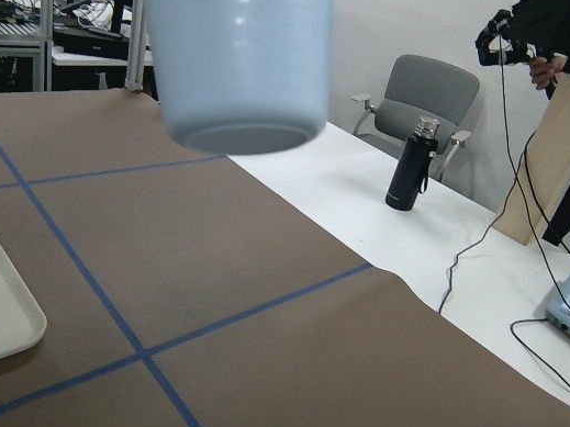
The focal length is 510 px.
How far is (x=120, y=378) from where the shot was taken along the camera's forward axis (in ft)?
1.73

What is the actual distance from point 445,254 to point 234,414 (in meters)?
0.77

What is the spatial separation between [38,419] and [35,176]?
50.4 centimetres

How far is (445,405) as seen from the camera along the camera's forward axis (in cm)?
59.8

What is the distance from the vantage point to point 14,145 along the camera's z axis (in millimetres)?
939

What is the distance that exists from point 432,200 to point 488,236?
0.618 ft

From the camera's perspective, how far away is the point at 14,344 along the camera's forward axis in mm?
532

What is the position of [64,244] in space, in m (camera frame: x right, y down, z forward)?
(-0.310, 0.043, 0.705)

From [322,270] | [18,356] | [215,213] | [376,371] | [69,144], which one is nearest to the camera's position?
[18,356]

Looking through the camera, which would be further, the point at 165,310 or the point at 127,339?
the point at 165,310

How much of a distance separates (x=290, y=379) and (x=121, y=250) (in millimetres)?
309

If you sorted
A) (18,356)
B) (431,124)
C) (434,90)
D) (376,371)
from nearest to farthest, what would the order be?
(18,356)
(376,371)
(431,124)
(434,90)

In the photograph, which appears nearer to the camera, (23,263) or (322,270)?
(23,263)

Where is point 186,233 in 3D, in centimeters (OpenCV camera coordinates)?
(-15.7, 3.1, 80.0)

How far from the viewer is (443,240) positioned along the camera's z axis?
121.6 centimetres

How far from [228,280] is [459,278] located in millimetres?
570

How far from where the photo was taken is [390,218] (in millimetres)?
1256

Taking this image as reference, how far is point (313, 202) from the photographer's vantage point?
48.97 inches

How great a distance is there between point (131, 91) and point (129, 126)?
273mm

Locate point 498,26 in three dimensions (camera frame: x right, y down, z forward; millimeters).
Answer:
(455, -399, 1086)

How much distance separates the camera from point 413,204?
1.26 m

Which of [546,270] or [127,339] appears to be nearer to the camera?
[127,339]

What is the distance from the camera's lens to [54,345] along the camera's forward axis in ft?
1.78
